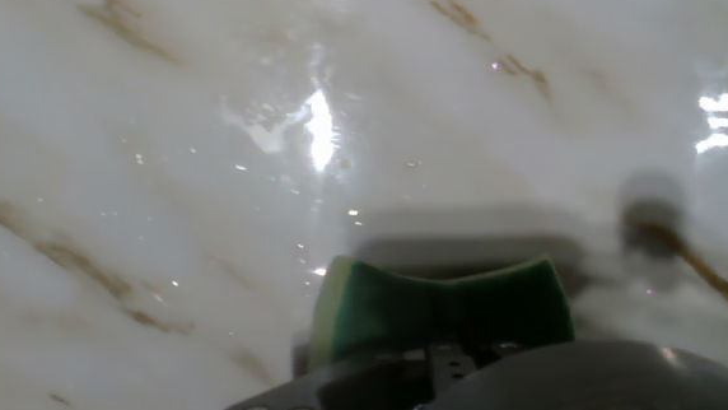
Question: What's the z-distance of the spot at (x=0, y=203) from the camera (millimetres)?
Answer: 232 millimetres

Question: What is the depth value of the spot at (x=447, y=240) (millimetres)?
Answer: 240 millimetres

Question: I want to know how far the spot at (x=396, y=108) is from the camera. Measure in millimetres.
Answer: 238 millimetres

Question: Estimate depth: the spot at (x=266, y=233). Measure in millimetres.
Answer: 237 millimetres

Question: Measure how far the spot at (x=266, y=233) and the spot at (x=396, y=108) are from each other. Measure in millimetres.
Answer: 74 millimetres

